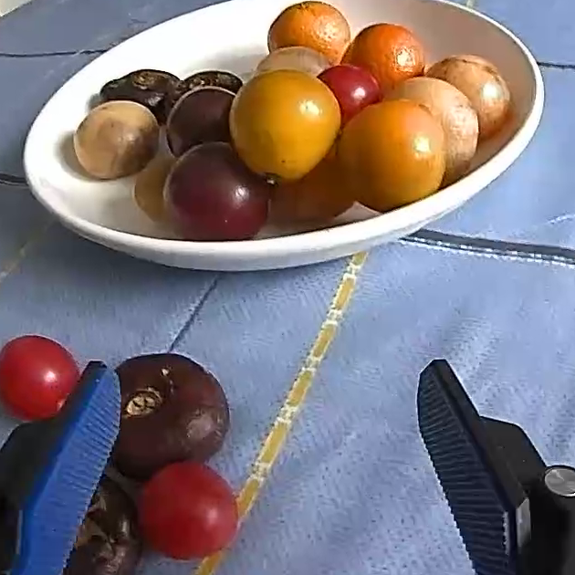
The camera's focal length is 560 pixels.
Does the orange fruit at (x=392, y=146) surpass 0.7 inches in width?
Yes.
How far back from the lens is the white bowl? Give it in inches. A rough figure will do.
The white bowl is at a depth of 14 inches.
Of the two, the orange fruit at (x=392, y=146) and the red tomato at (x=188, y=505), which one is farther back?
Of the orange fruit at (x=392, y=146) and the red tomato at (x=188, y=505), the one with the larger depth is the orange fruit.
